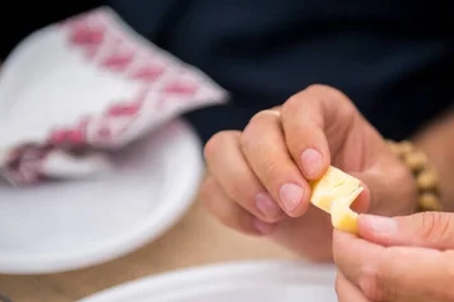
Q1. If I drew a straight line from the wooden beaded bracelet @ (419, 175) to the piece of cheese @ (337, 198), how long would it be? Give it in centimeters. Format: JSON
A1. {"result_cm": 14.7}

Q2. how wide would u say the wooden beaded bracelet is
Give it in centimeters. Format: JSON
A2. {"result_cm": 1.2}

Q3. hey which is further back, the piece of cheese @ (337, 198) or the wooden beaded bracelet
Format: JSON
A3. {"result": "wooden beaded bracelet"}

